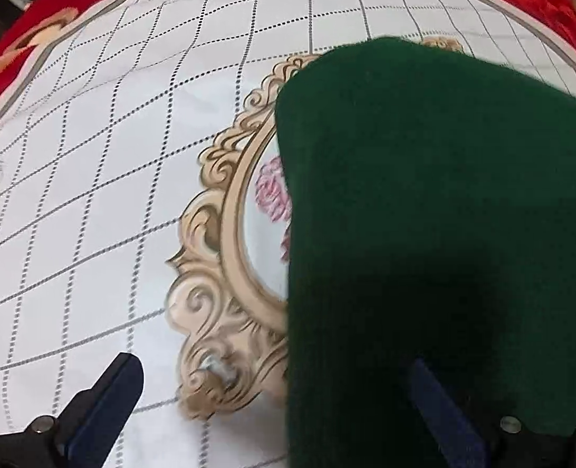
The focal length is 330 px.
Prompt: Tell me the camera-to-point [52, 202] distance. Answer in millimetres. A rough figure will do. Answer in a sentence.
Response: That's 205 mm.

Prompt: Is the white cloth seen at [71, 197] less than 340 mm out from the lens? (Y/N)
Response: Y

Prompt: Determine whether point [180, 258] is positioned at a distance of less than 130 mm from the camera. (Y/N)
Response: N

